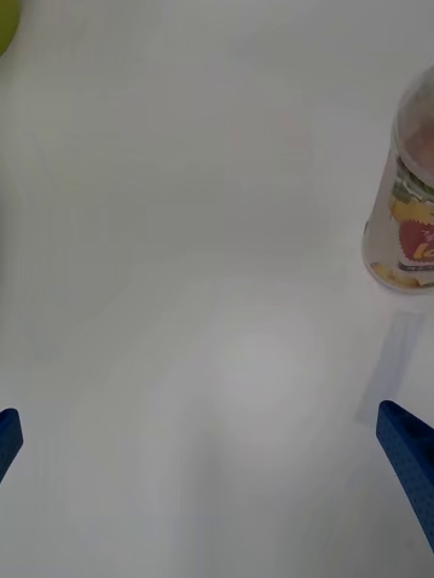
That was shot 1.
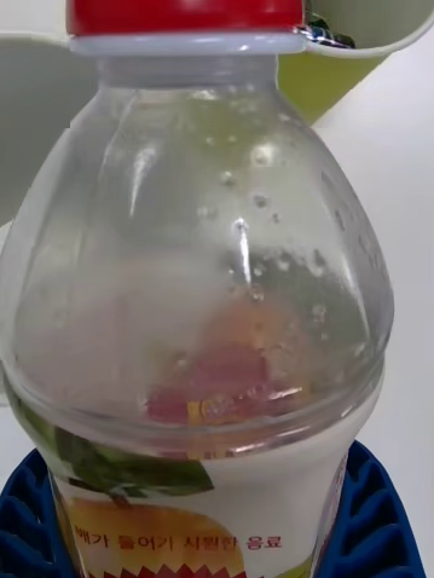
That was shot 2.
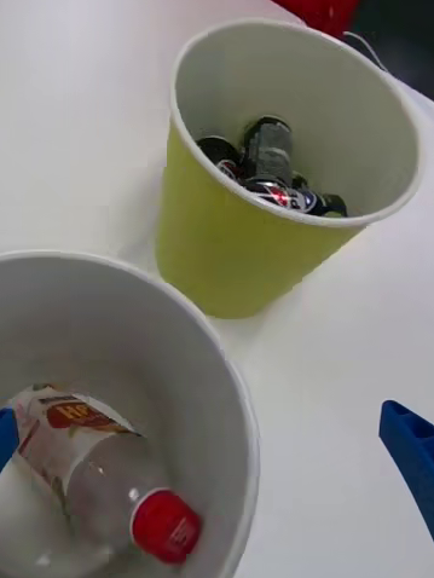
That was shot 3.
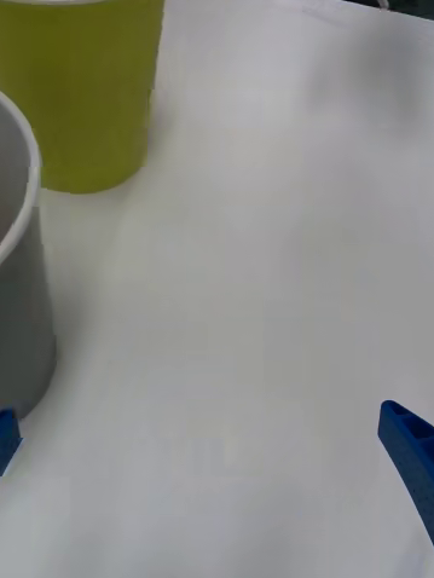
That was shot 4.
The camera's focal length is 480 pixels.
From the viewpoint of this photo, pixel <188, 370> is 43.7 centimetres away.
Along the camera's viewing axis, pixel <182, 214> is 53.1 centimetres out.
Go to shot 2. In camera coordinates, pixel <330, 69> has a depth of 31.7 centimetres.
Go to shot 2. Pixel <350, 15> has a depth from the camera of 42.9 centimetres.
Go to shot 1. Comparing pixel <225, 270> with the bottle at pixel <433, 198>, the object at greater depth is pixel <225, 270>.
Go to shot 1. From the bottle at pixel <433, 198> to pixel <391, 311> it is 13.4 centimetres.
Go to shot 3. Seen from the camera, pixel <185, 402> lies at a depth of 31.1 centimetres.
